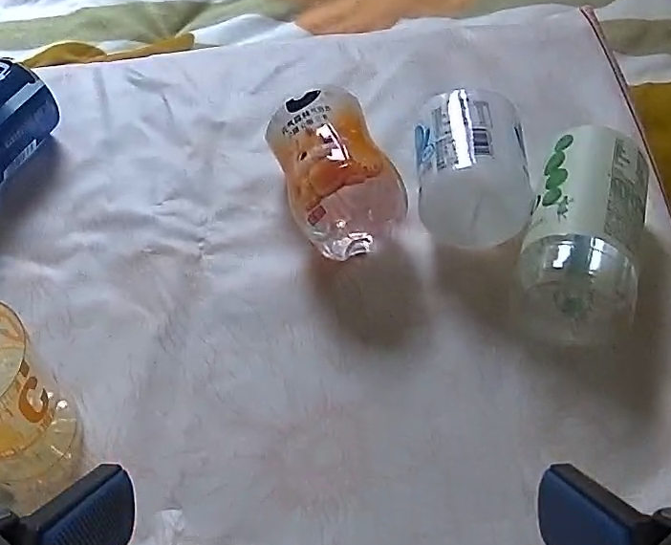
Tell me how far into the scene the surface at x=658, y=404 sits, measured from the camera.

32.4 centimetres

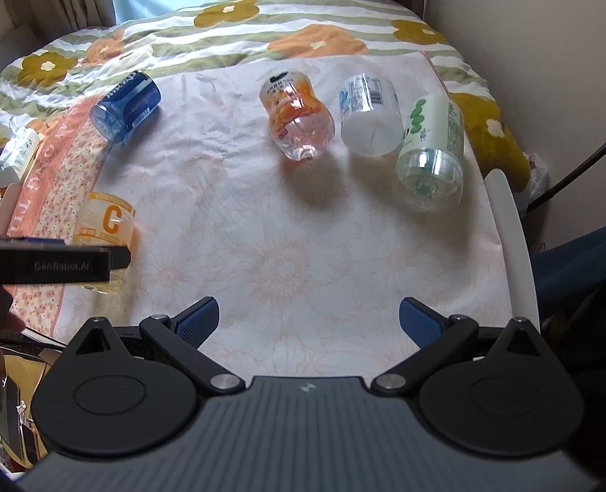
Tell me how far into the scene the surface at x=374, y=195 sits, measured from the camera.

25.6 centimetres

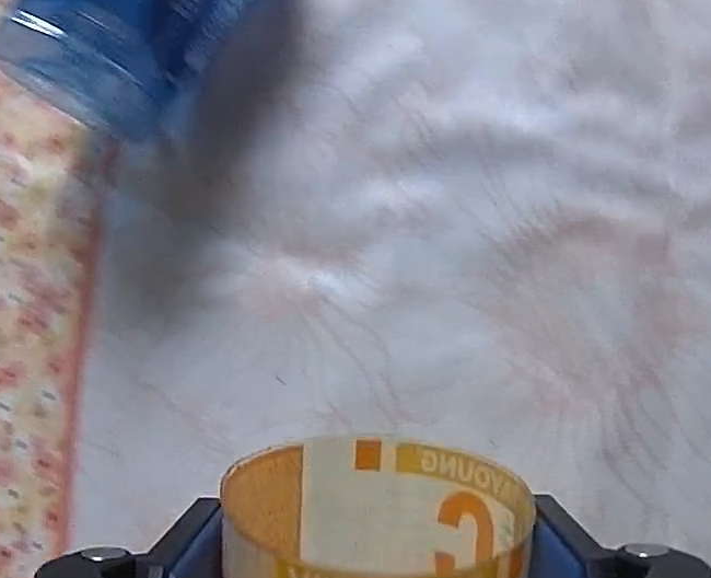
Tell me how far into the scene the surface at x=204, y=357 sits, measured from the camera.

23.1 centimetres

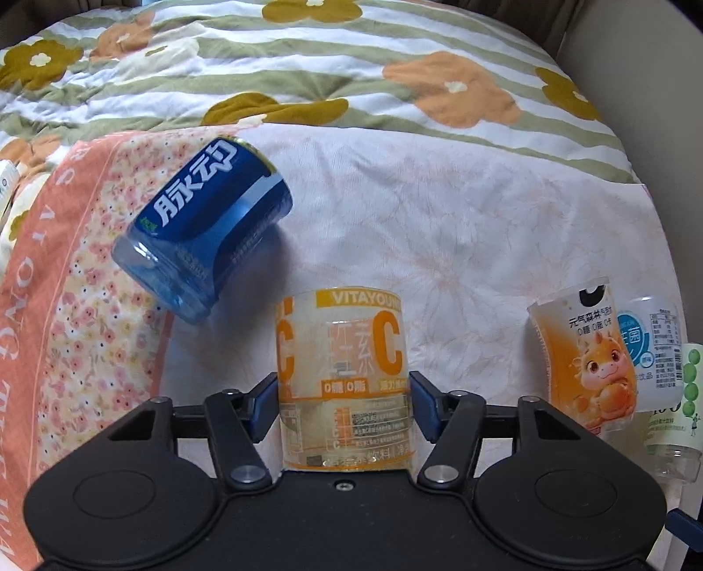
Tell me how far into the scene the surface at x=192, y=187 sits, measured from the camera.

13.4 centimetres

